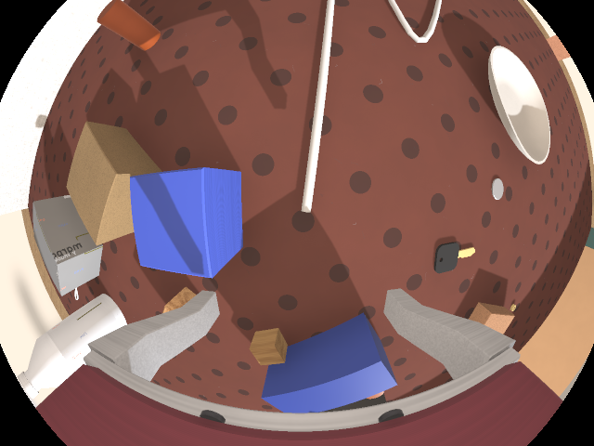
<question>Move the end effector until it points at the box at x=106, y=179 — how far in each direction, sideways and vertical?</question>
<answer>Adjust 5.3 inches to the left and 2.7 inches up.</answer>
<question>How far must I translate sideways so my jaws align with the block at x=330, y=370?</question>
<answer>Should be 0.9 inches to the right.</answer>
<question>For the coin, what's the left/right correction for the gripper?</question>
<answer>Something like 7.7 inches to the right.</answer>
<question>Estimate the left/right move needed to align the gripper with the box at x=80, y=243.</question>
<answer>10.2 inches to the left to line up with the box at x=80, y=243.</answer>
<question>whats the distance gripper tips -> the cube at x=269, y=347</question>
<answer>About 3.4 inches from the cube at x=269, y=347.</answer>
<question>0.8 inches forward along the gripper axis — would that still leave it short of the coin? Answer yes or no.</question>
<answer>yes</answer>
<question>Exercise: find the lateral displacement from the fingertips to the block at x=187, y=219.</question>
<answer>2.2 inches to the left, roughly.</answer>
